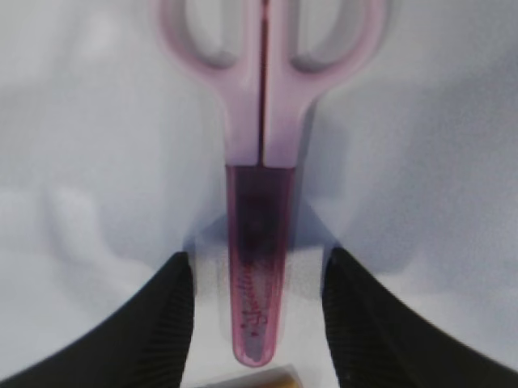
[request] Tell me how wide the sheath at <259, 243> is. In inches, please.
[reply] 0.6
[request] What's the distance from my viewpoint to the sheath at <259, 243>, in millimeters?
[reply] 112
